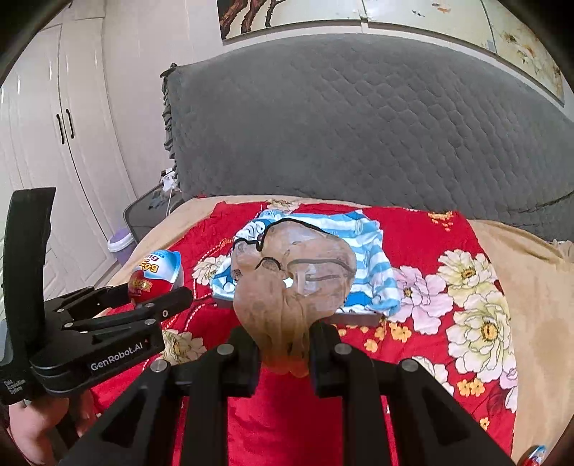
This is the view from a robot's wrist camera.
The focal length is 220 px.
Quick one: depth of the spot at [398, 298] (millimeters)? 290 mm
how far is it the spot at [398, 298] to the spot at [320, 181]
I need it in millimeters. 508 mm
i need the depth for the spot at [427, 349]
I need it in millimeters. 263 mm
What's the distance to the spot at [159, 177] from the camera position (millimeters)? 1239 mm
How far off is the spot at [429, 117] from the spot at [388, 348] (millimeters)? 642 mm
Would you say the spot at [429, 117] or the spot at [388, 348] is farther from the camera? the spot at [429, 117]
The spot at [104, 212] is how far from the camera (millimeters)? 1143 mm
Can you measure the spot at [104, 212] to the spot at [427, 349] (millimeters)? 1781 mm
